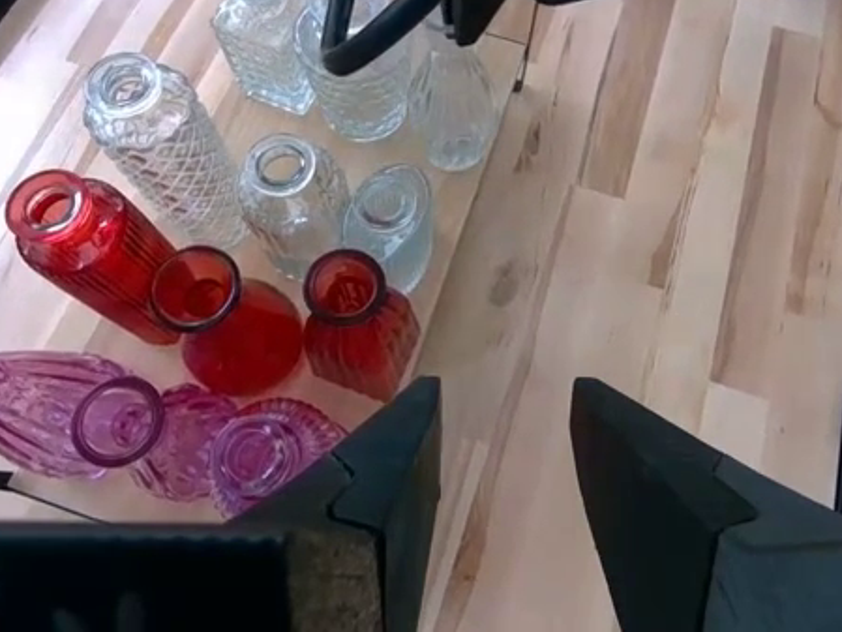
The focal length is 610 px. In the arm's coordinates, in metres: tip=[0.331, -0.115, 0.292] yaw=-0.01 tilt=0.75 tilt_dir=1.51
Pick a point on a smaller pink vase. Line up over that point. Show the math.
Smaller pink vase: at (282, 434)
Where the gripper would land: (459, 515)
Offset right in the picture ~ -0.077 m
Offset up in the picture ~ 0.021 m
Picture right, in the arm's axes = (cos(yaw), sin(yaw)) = (cos(-0.01), sin(-0.01)) = (1.000, -0.010)
Picture up, in the arm's axes = (-sin(yaw), cos(yaw)) = (0.010, 1.000)
Move = offset right * picture right + offset up * picture up = -0.077 * (1.000, -0.010) + 0.021 * (0.010, 1.000) = (-0.077, 0.022) m
New position = tip + move = (0.331, -0.115) + (-0.077, 0.022) = (0.254, -0.093) m
Length of the move = sqrt((-0.077)**2 + 0.022**2) = 0.080 m
Lined up before moving (within 0.02 m)? 0.080 >= 0.02, so no
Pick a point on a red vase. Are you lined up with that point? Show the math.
Red vase: at (237, 319)
Where the gripper would land: (459, 515)
Offset right in the picture ~ -0.115 m
Offset up in the picture ~ 0.085 m
Picture right, in the arm's axes = (cos(yaw), sin(yaw)) = (cos(-0.01), sin(-0.01)) = (1.000, -0.010)
Picture up, in the arm's axes = (-sin(yaw), cos(yaw)) = (0.010, 1.000)
Move = offset right * picture right + offset up * picture up = -0.115 * (1.000, -0.010) + 0.085 * (0.010, 1.000) = (-0.114, 0.086) m
New position = tip + move = (0.331, -0.115) + (-0.114, 0.086) = (0.217, -0.029) m
Length of the move = sqrt((-0.114)**2 + 0.086**2) = 0.143 m
Lined up (within 0.02 m)? 0.143 >= 0.02, so no
